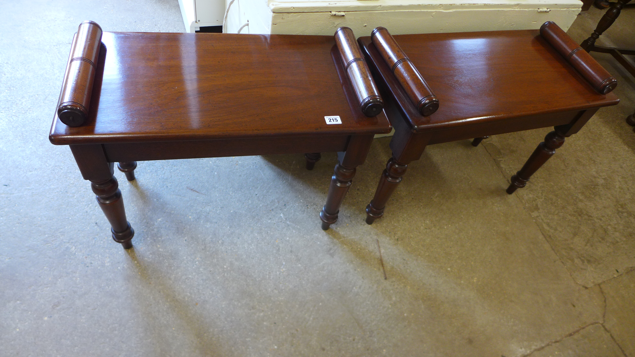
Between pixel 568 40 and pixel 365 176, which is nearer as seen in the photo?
pixel 568 40

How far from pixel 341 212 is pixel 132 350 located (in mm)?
853

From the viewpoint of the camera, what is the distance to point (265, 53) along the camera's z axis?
118cm

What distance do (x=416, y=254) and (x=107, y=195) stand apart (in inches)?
41.8

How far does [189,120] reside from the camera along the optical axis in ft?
3.13

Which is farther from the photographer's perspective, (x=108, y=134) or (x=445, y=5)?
(x=445, y=5)

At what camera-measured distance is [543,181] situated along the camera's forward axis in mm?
1866

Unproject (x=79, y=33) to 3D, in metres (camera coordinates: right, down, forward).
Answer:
(-0.62, -0.38, 1.05)

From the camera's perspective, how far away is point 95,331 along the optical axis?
118 centimetres

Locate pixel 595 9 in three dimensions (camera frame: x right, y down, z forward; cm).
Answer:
(214, -130, 307)

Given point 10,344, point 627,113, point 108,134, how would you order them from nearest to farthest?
1. point 108,134
2. point 10,344
3. point 627,113

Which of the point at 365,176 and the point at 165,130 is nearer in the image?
the point at 165,130

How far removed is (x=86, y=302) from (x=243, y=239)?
52 cm

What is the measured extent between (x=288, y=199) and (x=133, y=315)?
673mm

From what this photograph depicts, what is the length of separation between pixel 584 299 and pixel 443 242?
0.54 metres

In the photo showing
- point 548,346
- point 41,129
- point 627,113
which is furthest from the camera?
point 627,113

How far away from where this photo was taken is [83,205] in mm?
1451

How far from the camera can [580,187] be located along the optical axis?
1.87 m

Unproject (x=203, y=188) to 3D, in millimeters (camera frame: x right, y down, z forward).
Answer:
(-452, 39, 1579)

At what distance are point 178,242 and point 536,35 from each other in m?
1.54

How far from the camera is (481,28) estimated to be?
153 centimetres

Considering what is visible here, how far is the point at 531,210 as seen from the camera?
1.74 meters

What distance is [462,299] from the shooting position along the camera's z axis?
4.62 ft
